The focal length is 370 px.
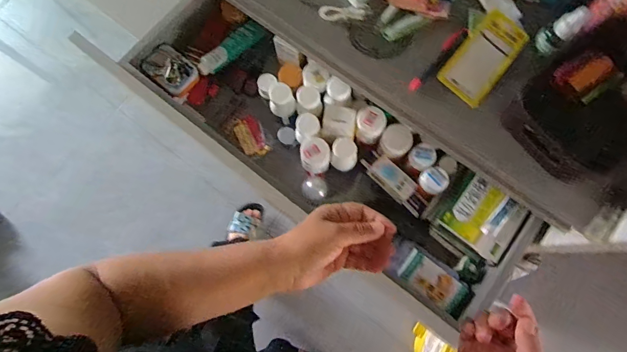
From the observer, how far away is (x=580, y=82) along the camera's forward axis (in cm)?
47.6

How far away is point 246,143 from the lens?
0.712 m

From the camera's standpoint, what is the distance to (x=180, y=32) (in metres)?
0.724

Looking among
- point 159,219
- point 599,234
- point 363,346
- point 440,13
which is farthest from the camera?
point 159,219

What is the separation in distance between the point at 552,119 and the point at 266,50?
1.727ft

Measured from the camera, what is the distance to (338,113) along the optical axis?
63.7 centimetres

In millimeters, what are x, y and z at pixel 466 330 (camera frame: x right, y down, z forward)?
(160, 162, 397)

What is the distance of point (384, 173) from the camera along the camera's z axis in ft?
2.123

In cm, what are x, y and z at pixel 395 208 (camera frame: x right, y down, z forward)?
(14.7, 5.8, 67.0)

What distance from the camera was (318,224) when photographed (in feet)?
1.259

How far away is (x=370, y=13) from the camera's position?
521 mm

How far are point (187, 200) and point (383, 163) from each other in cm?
116.2

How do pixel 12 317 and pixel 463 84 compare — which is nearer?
pixel 12 317

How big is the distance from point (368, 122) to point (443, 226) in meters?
0.211

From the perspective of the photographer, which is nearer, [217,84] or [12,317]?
[12,317]

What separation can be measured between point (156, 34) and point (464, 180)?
0.631 meters

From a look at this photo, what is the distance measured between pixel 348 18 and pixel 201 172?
122.3 cm

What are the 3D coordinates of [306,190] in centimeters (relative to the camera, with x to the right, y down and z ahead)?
(-1.3, 2.5, 65.7)

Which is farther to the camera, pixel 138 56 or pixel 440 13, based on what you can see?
pixel 138 56

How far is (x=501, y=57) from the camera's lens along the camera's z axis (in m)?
0.502

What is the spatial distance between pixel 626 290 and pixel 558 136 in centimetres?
21.4

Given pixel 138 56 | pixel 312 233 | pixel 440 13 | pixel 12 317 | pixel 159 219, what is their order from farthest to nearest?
pixel 159 219 > pixel 138 56 > pixel 440 13 > pixel 312 233 > pixel 12 317

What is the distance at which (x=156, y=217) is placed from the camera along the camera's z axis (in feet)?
5.176
